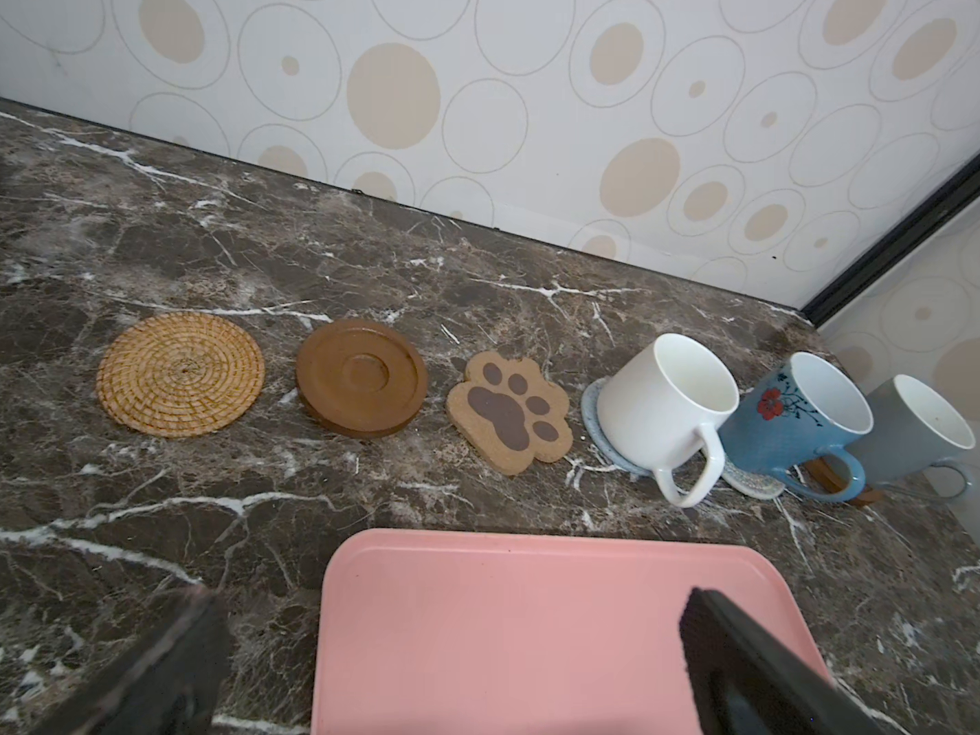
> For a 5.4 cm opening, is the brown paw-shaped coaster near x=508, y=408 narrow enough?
No.
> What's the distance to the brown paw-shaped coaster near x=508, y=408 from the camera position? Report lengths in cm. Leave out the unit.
41.6
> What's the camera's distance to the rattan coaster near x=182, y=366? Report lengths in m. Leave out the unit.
0.341
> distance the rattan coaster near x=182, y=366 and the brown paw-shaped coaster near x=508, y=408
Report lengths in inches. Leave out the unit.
10.3
